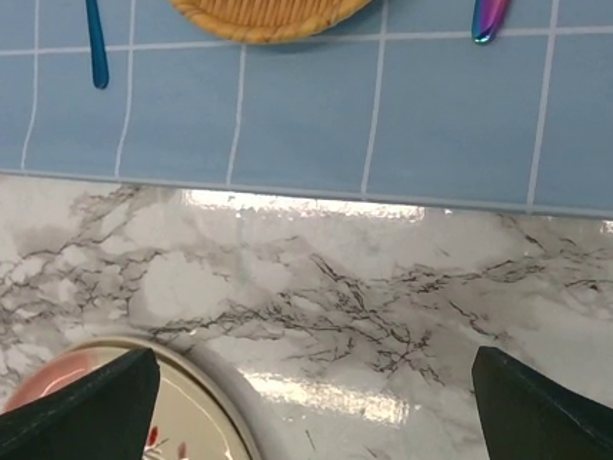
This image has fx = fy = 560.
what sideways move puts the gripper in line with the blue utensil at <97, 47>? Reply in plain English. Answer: The side-to-side move that centers the gripper on the blue utensil at <97, 47> is 14.4 cm left.
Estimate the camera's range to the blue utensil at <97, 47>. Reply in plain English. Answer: Measured from the camera, the blue utensil at <97, 47> is 35.5 cm away.
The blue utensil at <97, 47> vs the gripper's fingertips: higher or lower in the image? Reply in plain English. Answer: The blue utensil at <97, 47> is higher in the image.
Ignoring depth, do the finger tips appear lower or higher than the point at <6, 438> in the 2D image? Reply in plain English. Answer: The finger tips are higher in the 2D image.
